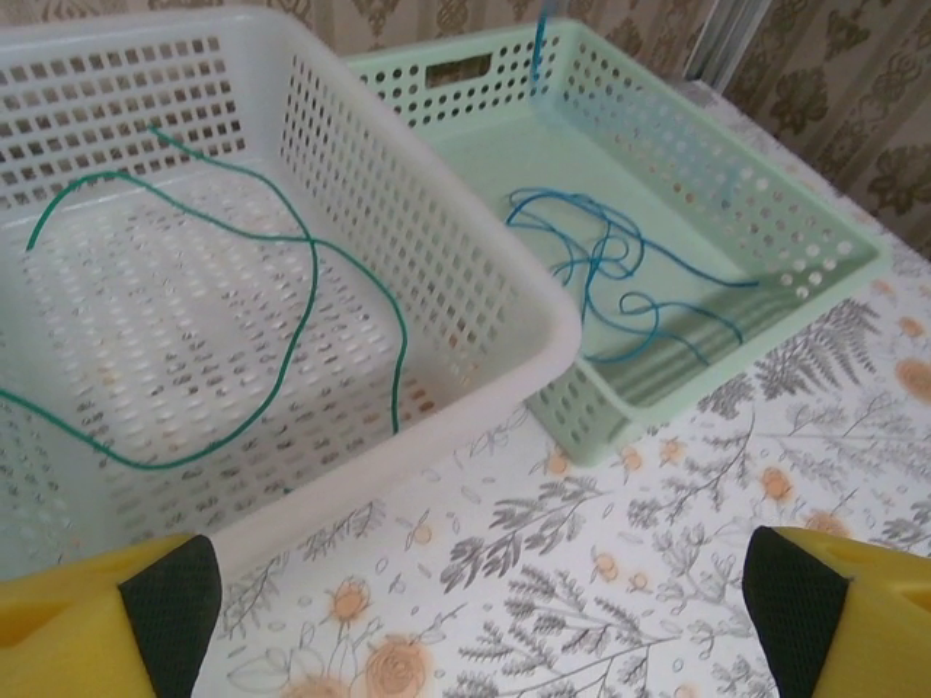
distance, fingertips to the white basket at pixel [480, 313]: 22.7cm
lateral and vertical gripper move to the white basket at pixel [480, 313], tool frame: 0.3cm right, 4.7cm down
